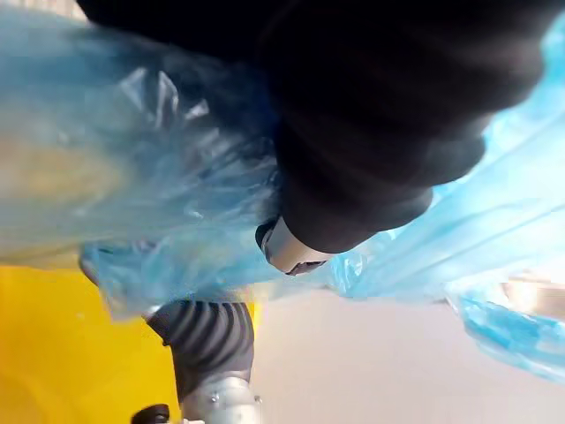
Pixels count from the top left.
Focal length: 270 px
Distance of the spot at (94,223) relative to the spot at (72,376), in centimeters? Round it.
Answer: ~22 centimeters
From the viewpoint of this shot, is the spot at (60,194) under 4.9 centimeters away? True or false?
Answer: false
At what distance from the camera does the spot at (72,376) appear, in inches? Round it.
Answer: ~10 inches
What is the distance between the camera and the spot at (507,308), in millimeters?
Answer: ~233 millimeters
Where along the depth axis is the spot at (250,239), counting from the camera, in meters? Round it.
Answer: ~0.14 meters
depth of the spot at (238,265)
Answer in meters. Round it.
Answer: ~0.15 meters
